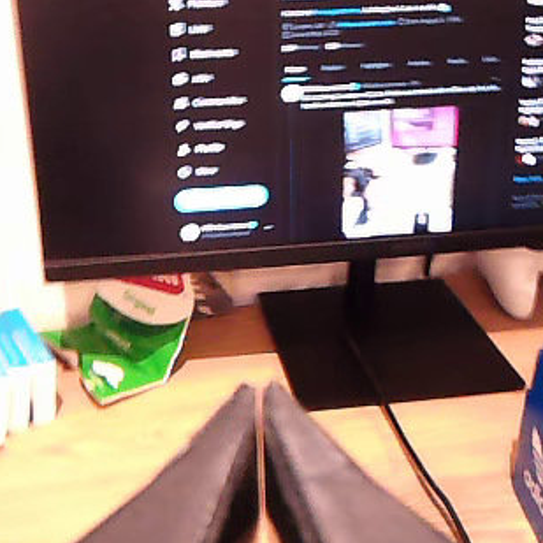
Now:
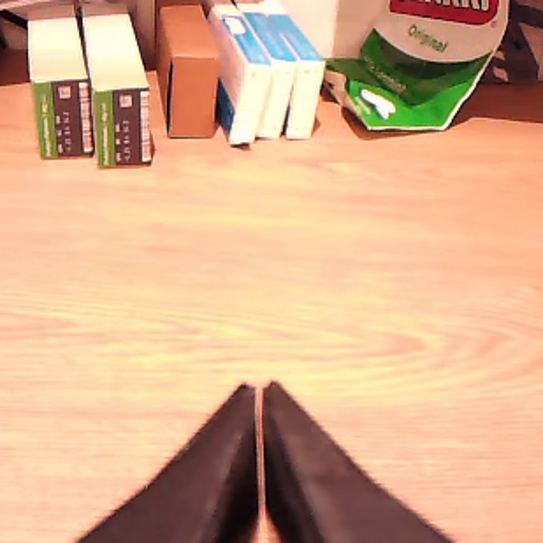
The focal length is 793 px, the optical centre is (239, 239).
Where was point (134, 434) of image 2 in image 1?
out of view
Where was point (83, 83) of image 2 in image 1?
out of view
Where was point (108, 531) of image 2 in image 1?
on the gripper
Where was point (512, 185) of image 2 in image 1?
hidden
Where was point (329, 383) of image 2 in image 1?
out of view
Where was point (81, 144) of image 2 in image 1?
out of view
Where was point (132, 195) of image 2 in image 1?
out of view
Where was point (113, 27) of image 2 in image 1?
out of view
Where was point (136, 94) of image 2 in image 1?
out of view
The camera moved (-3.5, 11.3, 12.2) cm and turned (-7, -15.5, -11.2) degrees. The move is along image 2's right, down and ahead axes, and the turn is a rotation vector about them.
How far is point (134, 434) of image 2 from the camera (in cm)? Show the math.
Same point in image 1: out of view, so can't triangulate
Estimated depth ≈ 29.0 cm
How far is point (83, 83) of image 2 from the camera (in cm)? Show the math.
Same point in image 1: out of view, so can't triangulate
Estimated depth ≈ 44.0 cm
